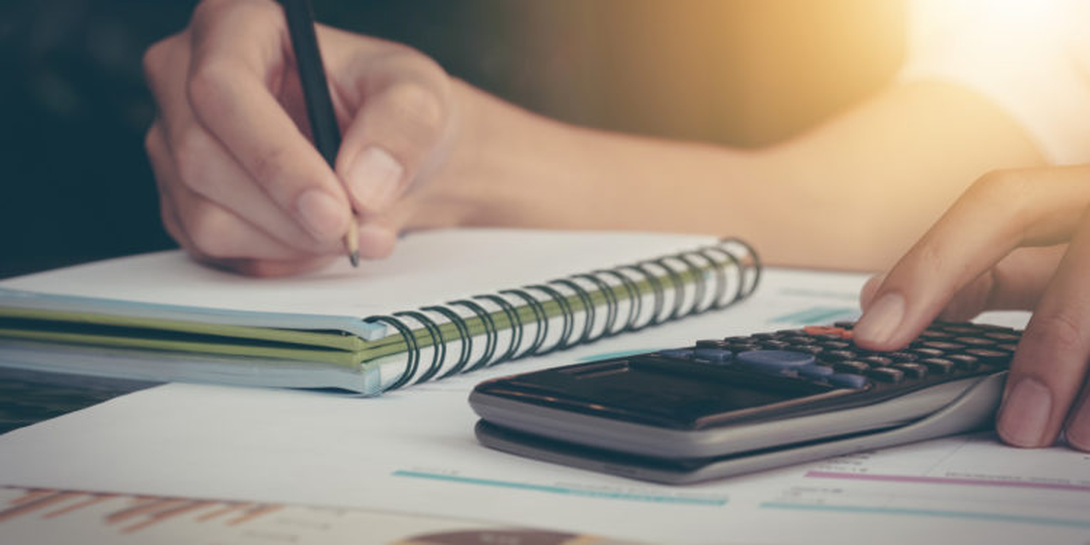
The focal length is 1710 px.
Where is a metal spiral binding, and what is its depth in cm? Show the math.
Position in the image: (584, 294)
Opposite edges: (407, 349), (759, 265)
Span in pixels = sqrt((759 - 407)^2 + (349 - 265)^2) = 362 px
Actual span ≈ 11.4 cm
Distance = focal length * actual span / span in pixels = 1710 * 11.4 / 362 = 53.9 cm
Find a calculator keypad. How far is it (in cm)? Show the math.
Position in the image: (859, 362)
Opposite edges: (659, 353), (1013, 350)
Span in pixels = sqrt((1013 - 659)^2 + (353 - 350)^2) = 354 px
Actual span ≈ 8.9 cm
Distance = focal length * actual span / span in pixels = 1710 * 8.9 / 354 = 43.0 cm
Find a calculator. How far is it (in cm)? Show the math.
Position in the image: (749, 400)
Opposite edges: (478, 426), (1002, 378)
Span in pixels = sqrt((1002 - 478)^2 + (426 - 378)^2) = 526 px
Actual span ≈ 12.2 cm
Distance = focal length * actual span / span in pixels = 1710 * 12.2 / 526 = 39.7 cm
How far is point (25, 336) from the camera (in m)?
0.50
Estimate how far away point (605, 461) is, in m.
0.38
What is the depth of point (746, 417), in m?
0.38
